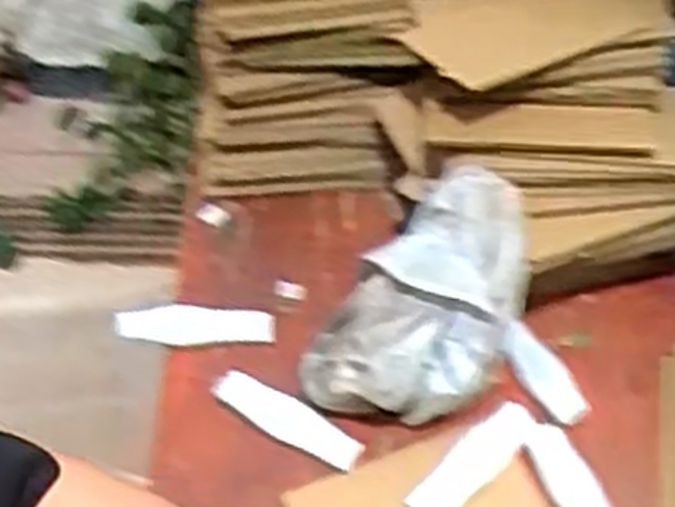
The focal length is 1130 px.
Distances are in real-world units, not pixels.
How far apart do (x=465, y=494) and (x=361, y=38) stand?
0.990 ft

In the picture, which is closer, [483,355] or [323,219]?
[483,355]

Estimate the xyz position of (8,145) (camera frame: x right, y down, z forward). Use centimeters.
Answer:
(-57.2, -18.2, 205.3)

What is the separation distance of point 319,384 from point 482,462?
4.32 inches

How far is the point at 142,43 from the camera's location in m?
2.129

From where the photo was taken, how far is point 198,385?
0.718m

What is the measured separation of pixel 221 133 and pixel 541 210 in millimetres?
238

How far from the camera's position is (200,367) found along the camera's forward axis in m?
0.725

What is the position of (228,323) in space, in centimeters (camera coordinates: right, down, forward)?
(-6.9, 4.6, 73.2)

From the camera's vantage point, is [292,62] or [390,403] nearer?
[390,403]

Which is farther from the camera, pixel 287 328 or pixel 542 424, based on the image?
pixel 287 328

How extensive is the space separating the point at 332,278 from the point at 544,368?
0.160 metres

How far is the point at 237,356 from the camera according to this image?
2.391 feet

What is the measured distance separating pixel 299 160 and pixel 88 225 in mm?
1169

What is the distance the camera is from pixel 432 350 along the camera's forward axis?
0.659 m

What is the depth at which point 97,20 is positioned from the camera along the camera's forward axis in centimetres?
219.4

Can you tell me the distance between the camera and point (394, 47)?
741mm

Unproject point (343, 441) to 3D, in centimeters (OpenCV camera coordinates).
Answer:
(0.4, 11.2, 66.6)

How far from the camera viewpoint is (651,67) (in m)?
0.715

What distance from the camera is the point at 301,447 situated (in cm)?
67.7

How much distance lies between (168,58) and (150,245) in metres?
0.428
